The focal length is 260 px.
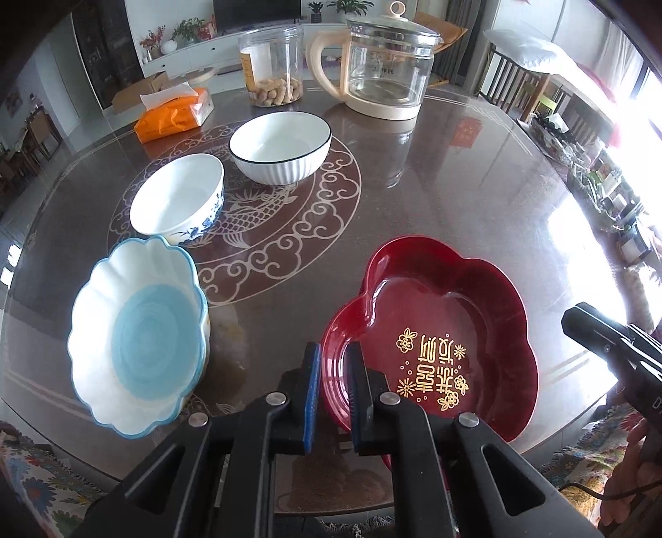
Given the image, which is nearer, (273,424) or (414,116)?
(273,424)

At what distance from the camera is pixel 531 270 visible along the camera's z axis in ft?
0.82

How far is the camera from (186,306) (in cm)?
20.5

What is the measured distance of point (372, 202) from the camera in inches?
10.87

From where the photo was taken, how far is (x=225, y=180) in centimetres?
28.7

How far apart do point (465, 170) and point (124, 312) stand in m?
0.48

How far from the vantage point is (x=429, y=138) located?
1.135ft

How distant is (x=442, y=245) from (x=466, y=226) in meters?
0.12

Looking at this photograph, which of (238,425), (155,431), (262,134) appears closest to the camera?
(238,425)

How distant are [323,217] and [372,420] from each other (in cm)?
22.5

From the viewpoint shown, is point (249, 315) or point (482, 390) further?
point (249, 315)

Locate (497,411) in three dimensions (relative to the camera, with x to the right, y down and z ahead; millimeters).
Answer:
(130, 102, 156)

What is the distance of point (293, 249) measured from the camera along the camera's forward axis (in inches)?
9.69

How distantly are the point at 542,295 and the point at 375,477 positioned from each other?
27.6 cm

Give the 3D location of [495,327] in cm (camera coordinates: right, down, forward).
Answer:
(14.0, 3.7, 18.8)

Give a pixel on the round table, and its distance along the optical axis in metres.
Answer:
(435, 198), 0.285 metres

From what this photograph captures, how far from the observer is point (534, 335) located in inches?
8.48

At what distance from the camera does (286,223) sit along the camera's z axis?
0.26m
